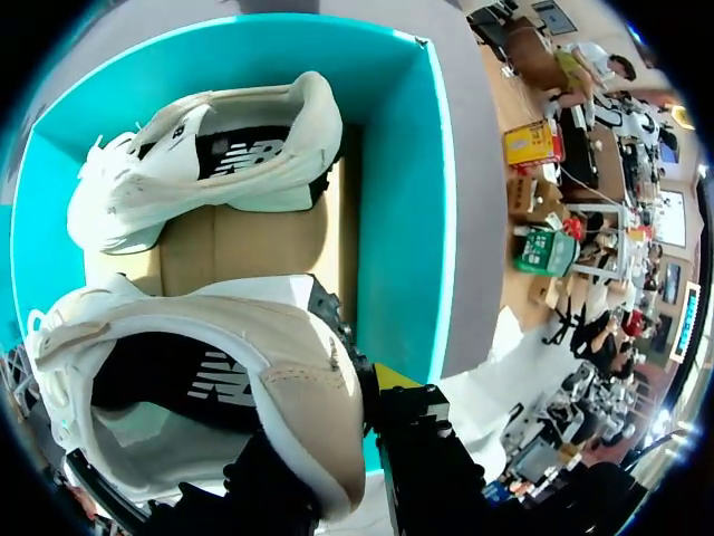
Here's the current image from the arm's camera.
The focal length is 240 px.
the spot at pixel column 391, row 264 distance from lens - 16.6 centimetres
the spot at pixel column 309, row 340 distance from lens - 8.0 centimetres
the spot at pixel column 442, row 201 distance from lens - 10.8 centimetres
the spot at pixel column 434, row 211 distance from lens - 11.4 centimetres
